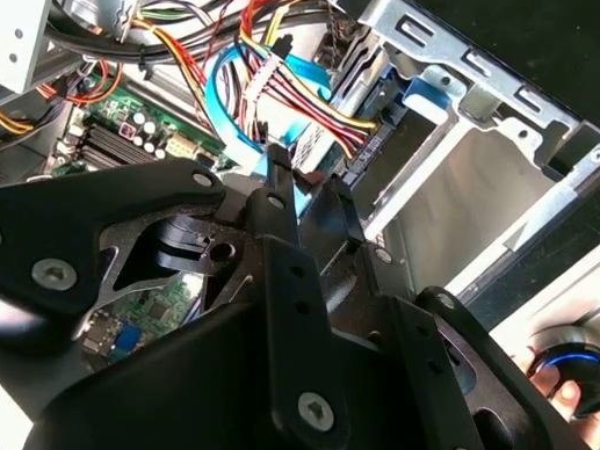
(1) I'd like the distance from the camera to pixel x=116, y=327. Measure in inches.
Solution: Around 17.6 in.
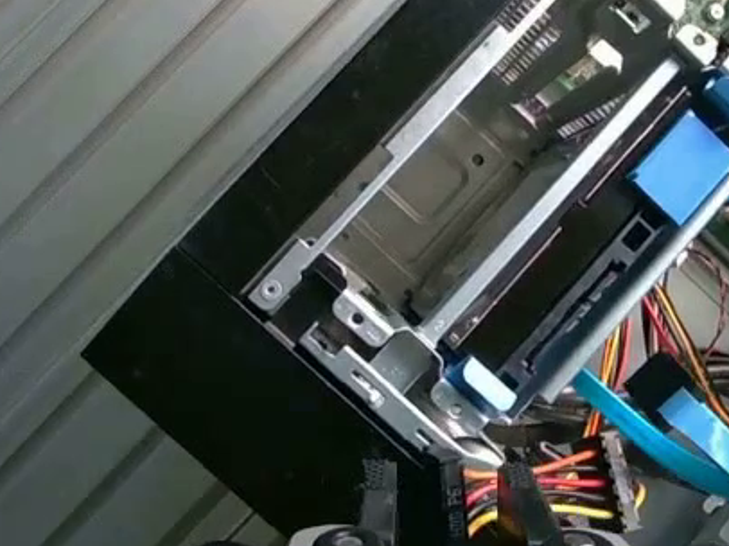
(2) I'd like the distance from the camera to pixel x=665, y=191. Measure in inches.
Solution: Around 7.6 in.
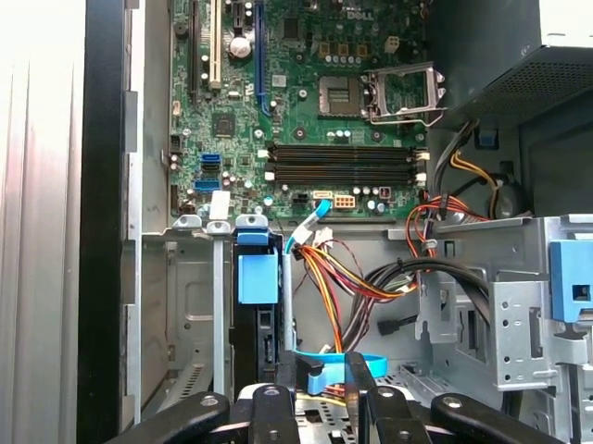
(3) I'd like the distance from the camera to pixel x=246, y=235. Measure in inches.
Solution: Around 7.7 in.
